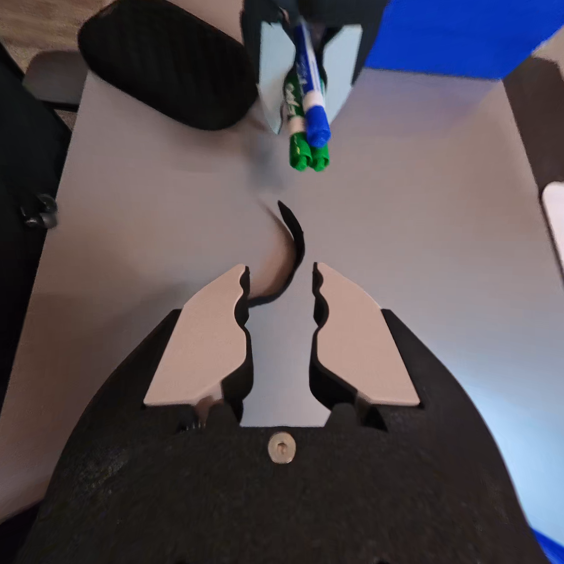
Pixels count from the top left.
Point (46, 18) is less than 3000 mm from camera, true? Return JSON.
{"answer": true}
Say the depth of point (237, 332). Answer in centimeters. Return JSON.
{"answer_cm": 8.3}
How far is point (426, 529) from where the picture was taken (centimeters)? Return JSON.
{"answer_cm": 4.0}
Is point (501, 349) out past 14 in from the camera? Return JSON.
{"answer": false}
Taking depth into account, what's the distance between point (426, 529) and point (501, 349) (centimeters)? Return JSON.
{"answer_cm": 29.4}
